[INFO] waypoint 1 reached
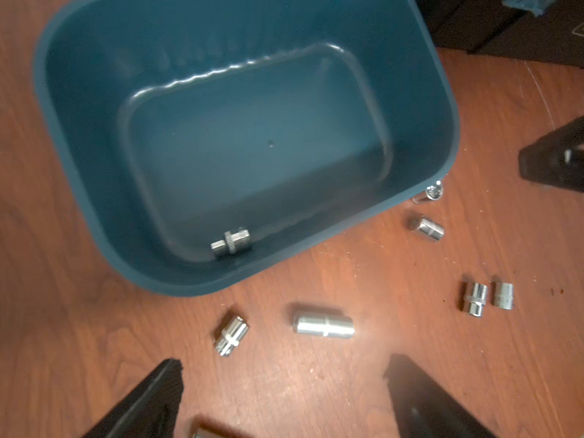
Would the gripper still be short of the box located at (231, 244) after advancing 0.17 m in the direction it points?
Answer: No
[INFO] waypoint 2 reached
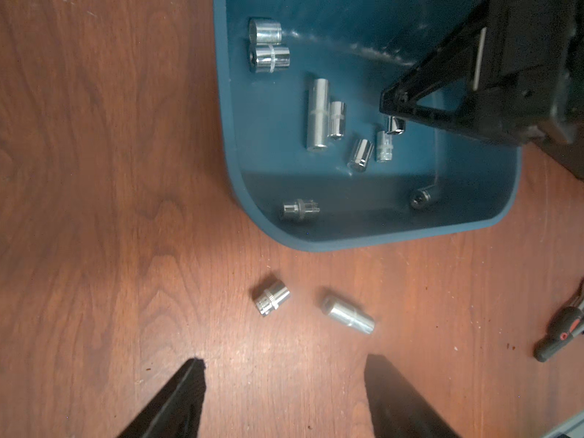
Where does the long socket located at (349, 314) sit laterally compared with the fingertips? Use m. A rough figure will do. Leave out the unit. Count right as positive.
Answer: +0.05
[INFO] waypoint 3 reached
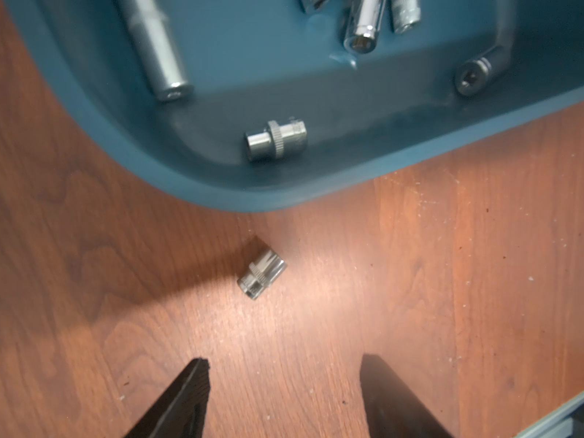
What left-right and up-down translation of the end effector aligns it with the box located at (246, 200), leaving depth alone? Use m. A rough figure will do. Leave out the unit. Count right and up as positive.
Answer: [-0.01, +0.06]
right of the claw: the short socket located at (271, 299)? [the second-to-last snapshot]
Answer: No
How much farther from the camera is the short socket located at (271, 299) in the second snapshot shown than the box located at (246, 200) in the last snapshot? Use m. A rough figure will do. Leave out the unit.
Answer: 0.11
